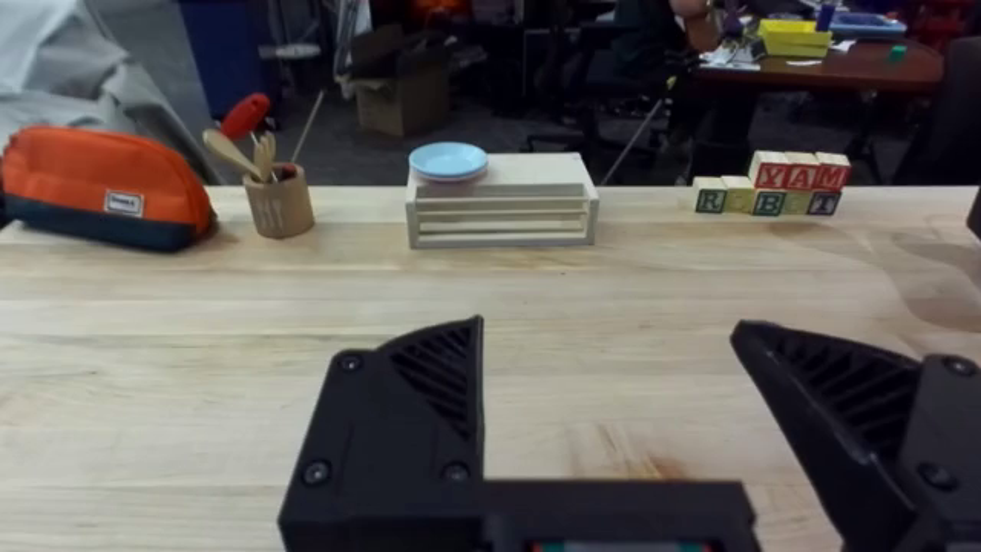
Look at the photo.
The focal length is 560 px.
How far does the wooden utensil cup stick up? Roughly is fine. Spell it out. Two inches.
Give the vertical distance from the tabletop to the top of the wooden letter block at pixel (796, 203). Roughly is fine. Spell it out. One inch.
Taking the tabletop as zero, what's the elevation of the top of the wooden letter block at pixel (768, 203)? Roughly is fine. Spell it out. One inch.
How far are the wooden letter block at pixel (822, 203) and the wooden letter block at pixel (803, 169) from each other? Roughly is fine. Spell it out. Two inches.
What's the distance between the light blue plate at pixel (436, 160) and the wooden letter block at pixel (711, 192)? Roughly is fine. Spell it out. Twelve inches.
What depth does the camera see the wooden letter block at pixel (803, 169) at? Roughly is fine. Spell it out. Twenty-three inches.
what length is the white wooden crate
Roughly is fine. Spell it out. Seven inches.
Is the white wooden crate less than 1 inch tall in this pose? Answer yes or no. No.
